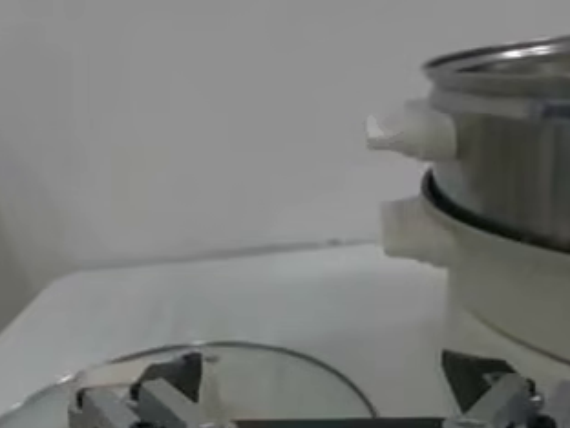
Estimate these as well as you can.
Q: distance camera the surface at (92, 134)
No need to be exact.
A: It's 0.67 m away.
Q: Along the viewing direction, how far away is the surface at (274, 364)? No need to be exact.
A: That's 0.46 m.
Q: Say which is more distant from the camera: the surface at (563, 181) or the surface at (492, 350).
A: The surface at (492, 350) is farther.
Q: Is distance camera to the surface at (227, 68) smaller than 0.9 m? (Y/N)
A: Y
